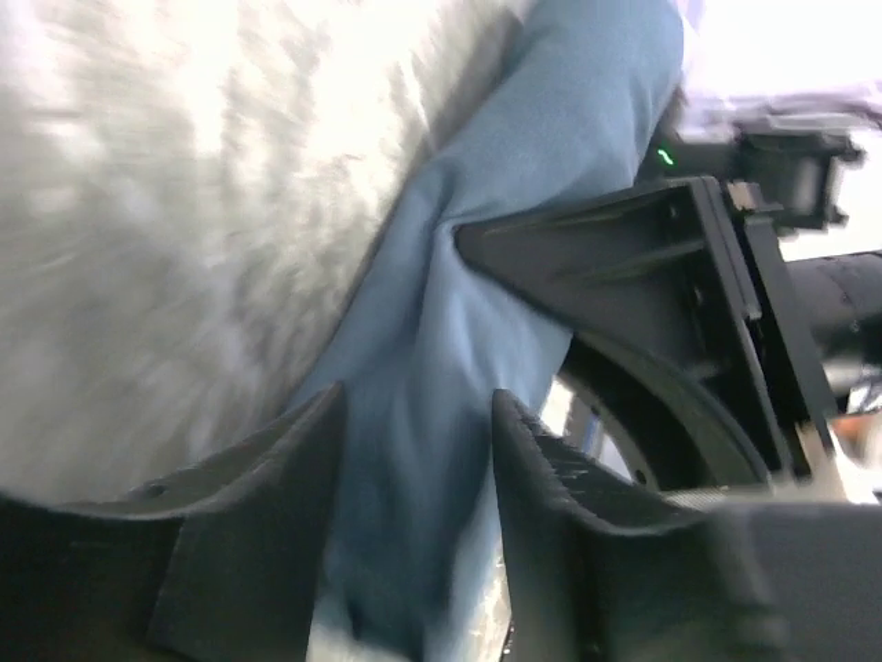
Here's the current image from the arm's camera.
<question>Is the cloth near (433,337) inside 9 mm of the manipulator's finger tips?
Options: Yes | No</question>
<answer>No</answer>
